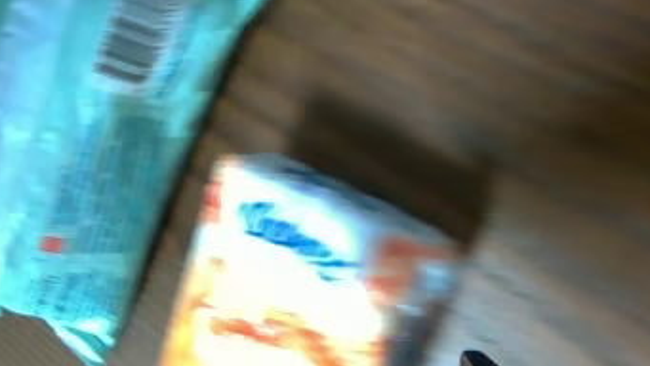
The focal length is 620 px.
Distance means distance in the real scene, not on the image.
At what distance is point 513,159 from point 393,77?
0.112ft

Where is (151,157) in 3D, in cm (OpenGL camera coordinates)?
(-4.5, 0.7, -15.9)

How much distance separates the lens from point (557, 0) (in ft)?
0.442

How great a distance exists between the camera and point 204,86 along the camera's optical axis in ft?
0.524

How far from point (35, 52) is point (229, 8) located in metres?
0.046

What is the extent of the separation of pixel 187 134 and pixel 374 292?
0.073m

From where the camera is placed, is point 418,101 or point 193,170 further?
point 193,170

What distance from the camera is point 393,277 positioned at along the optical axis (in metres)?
0.123

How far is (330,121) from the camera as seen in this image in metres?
0.157

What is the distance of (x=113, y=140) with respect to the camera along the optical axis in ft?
0.491

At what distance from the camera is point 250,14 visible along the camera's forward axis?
16.5cm

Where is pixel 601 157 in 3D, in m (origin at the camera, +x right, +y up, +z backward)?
(0.058, 0.005, -0.133)

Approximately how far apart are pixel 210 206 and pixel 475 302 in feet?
0.214

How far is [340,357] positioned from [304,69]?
73 mm

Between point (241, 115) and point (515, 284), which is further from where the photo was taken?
point (241, 115)

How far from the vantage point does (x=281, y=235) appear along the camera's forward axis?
130 mm

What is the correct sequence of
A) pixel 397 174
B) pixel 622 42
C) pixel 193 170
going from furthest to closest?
pixel 193 170 → pixel 397 174 → pixel 622 42

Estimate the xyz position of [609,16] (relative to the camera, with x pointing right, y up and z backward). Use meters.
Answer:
(0.059, 0.035, -0.131)

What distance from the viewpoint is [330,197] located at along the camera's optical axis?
130 millimetres

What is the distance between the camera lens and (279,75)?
163 millimetres

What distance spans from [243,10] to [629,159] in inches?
3.70

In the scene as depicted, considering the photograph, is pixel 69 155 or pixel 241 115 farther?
pixel 241 115

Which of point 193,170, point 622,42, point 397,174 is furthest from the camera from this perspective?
point 193,170
